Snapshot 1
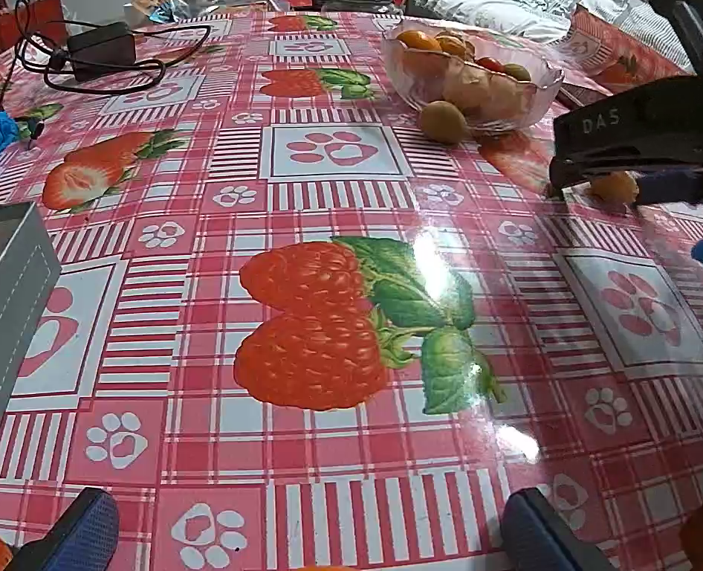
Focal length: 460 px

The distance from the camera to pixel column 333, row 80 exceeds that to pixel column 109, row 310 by 183 millimeters.
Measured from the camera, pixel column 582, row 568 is 65 millimeters away.
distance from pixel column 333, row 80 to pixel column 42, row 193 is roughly 223 millimeters
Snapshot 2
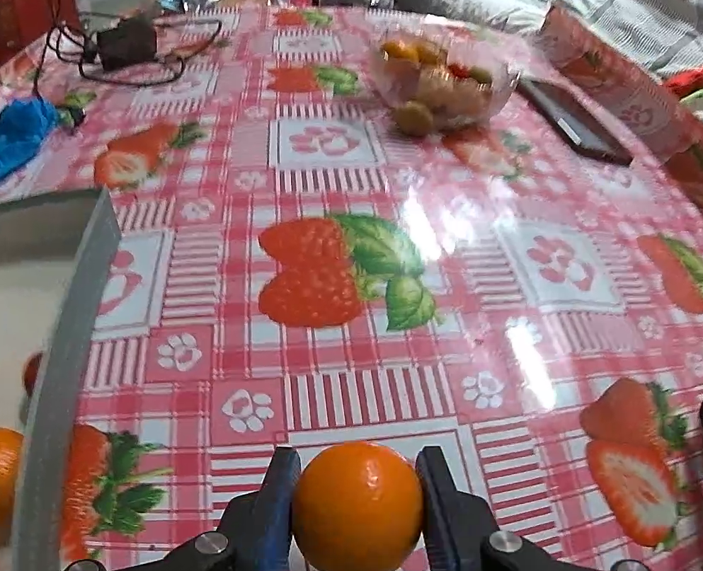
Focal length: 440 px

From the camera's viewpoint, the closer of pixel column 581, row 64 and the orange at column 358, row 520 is the orange at column 358, row 520.
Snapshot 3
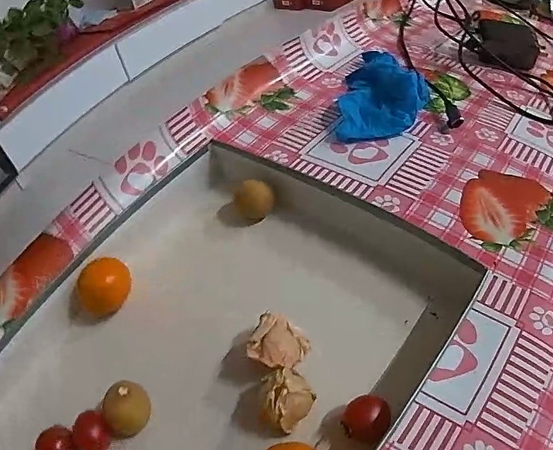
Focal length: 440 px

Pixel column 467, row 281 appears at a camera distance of 218 millimeters.
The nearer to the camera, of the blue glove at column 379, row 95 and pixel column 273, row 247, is pixel column 273, row 247.
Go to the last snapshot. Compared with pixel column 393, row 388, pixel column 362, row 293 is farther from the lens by 42 millimeters.
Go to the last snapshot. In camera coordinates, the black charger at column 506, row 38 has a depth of 390 millimeters.
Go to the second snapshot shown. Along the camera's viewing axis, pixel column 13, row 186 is 249 millimeters out.
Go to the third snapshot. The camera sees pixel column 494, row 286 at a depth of 236 millimeters.
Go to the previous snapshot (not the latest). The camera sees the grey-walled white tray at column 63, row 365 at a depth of 140 millimeters.
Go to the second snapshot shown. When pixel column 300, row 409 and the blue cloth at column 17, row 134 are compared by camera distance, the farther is the blue cloth at column 17, row 134.
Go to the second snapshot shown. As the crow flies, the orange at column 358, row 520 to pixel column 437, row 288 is 141 millimeters.
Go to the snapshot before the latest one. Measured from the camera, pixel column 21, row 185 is 250 millimeters away.
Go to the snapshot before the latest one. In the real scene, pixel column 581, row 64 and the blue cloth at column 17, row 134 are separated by 678 millimeters, point to point.
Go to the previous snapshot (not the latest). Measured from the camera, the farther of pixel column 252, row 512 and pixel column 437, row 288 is pixel column 437, row 288.
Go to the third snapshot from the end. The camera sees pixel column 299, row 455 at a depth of 115 millimeters.
